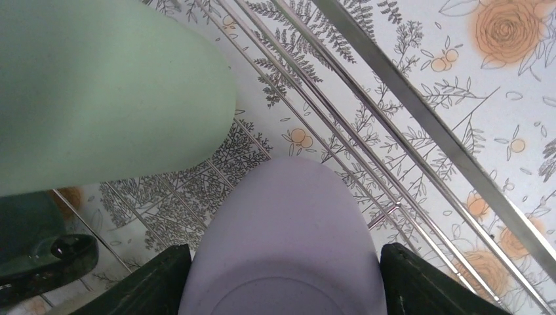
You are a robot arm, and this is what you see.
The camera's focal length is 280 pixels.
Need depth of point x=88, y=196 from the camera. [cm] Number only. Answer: 20.8
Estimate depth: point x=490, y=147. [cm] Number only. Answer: 19.2
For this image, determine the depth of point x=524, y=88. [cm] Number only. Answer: 18.7
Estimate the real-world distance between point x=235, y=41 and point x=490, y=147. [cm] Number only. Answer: 18.8
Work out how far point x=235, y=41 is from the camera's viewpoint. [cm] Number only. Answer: 19.2
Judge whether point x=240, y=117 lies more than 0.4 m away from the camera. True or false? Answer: False.
